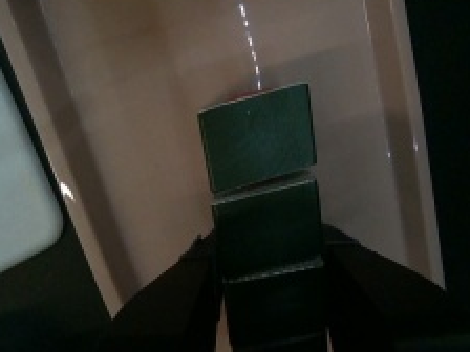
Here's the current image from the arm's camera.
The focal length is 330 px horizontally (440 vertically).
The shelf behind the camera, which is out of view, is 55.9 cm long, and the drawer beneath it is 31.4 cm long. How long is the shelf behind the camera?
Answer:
The shelf behind the camera is 55.9 cm long.
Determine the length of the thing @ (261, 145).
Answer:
Best guess, 0.036 meters.
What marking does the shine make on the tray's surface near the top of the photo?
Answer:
It makes a broken, dashed line of bright white spots.
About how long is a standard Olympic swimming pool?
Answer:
50 metres
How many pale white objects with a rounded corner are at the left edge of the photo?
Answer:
Just one
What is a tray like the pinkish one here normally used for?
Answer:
It is normally used for holding or carrying things.
